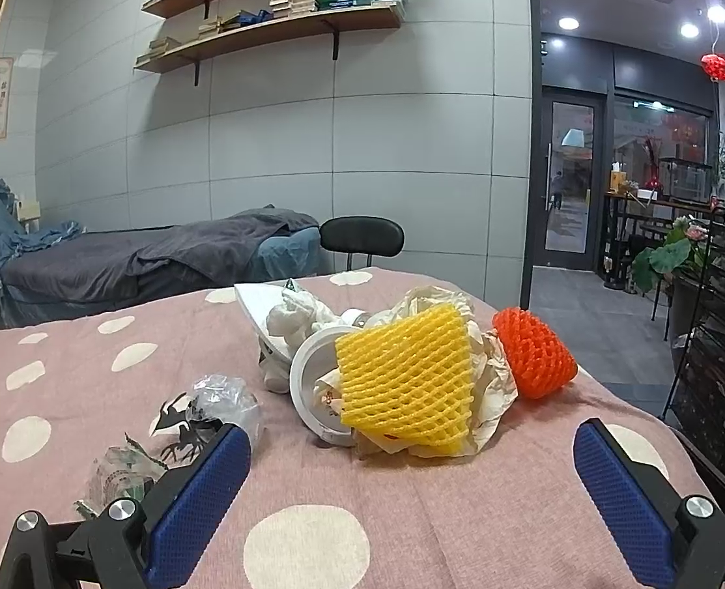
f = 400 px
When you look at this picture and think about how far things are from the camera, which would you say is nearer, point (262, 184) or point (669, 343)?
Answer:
point (262, 184)
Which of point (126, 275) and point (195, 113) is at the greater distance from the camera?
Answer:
point (195, 113)
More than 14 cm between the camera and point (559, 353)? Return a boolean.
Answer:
true
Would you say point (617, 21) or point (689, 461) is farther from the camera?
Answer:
point (617, 21)
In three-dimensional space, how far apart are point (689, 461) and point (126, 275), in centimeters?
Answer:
117
